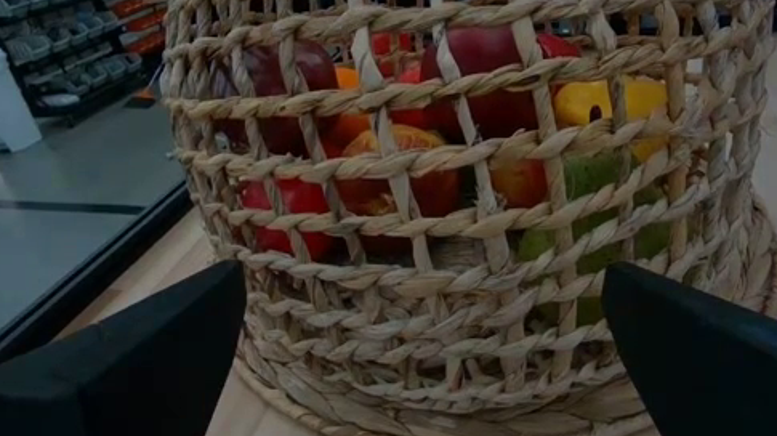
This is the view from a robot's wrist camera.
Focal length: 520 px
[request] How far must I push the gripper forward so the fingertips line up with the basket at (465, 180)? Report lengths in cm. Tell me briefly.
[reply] Roughly 8.3 cm ahead of the tips.
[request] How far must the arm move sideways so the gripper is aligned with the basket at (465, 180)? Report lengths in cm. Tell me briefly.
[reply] Should be 1.7 cm to the right.
